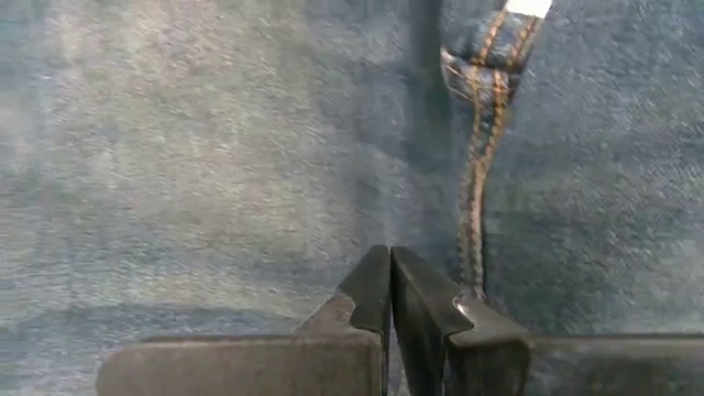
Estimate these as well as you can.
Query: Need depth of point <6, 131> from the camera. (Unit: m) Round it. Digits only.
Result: 0.15
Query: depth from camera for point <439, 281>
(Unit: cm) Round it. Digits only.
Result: 8
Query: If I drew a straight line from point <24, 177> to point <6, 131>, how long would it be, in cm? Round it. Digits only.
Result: 2
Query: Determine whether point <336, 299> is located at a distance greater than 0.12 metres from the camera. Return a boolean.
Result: False
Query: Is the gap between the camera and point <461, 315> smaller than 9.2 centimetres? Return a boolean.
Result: True
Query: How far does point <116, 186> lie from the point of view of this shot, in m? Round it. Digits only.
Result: 0.14
